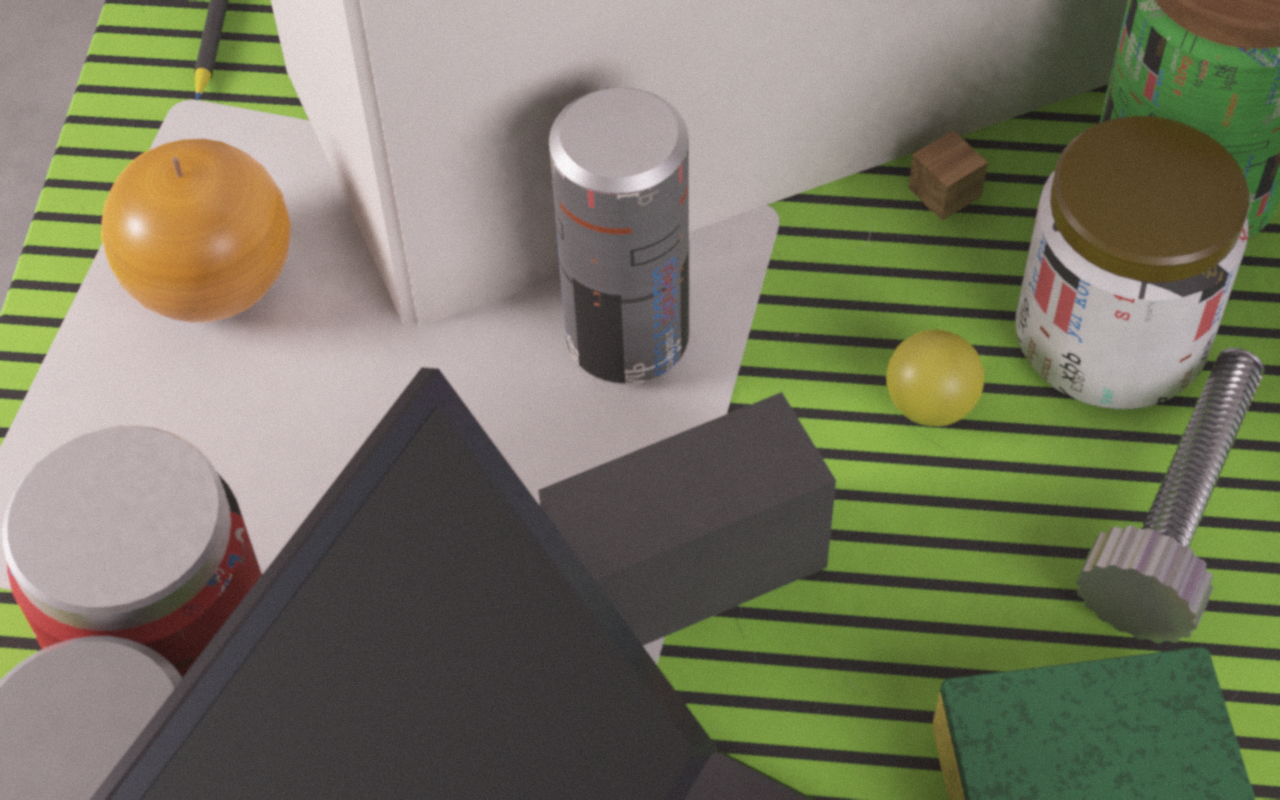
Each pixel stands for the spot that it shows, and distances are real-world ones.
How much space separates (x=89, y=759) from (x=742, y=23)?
38.3 cm

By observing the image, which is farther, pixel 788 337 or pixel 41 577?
pixel 788 337

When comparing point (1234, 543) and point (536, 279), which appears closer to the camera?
point (1234, 543)

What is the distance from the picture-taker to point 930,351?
0.867 m

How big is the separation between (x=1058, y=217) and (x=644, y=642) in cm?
23.2

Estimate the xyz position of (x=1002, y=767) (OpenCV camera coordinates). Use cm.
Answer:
(13.0, 13.2, 76.6)

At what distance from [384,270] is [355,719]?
301 mm

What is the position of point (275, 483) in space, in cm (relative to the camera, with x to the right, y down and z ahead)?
(-15.0, 3.4, 88.4)

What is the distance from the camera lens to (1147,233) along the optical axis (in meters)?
0.820

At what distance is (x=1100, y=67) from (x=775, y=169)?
166mm

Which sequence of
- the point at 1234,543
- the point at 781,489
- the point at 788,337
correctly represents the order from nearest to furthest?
the point at 781,489 < the point at 1234,543 < the point at 788,337

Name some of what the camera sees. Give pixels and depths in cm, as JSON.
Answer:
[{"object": "jar", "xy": [1132, 261], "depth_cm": 81.6}, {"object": "block", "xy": [701, 518], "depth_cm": 79.3}]

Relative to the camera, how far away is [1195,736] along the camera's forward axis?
77.1 centimetres

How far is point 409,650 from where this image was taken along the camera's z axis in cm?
68.4

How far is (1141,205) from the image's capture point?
0.828 metres

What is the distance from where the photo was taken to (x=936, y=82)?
94.3 centimetres

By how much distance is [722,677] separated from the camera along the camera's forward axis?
0.830 meters

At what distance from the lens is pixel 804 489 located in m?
0.799
